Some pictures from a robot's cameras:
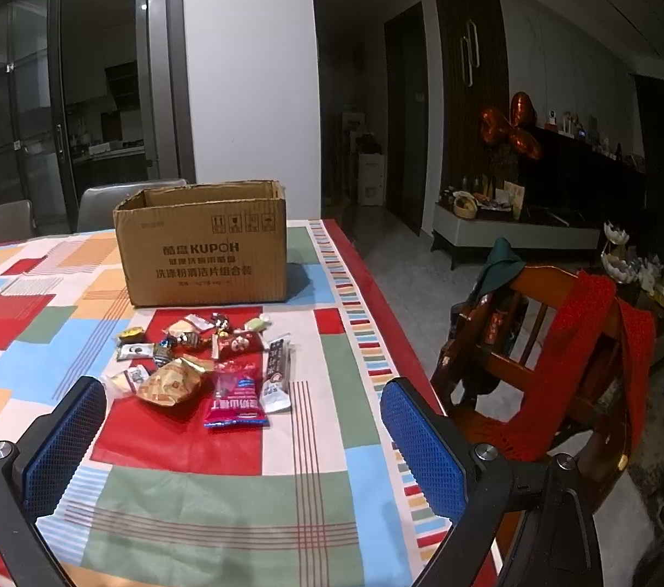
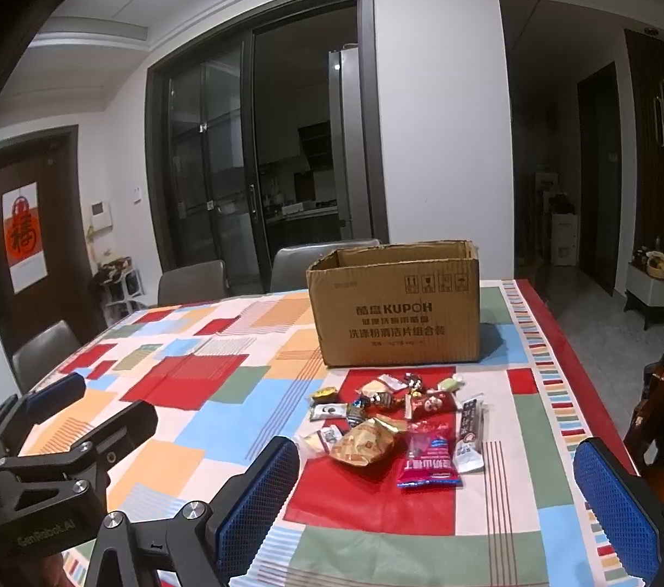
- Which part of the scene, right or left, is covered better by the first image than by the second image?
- right
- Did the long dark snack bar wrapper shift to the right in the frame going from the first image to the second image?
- yes
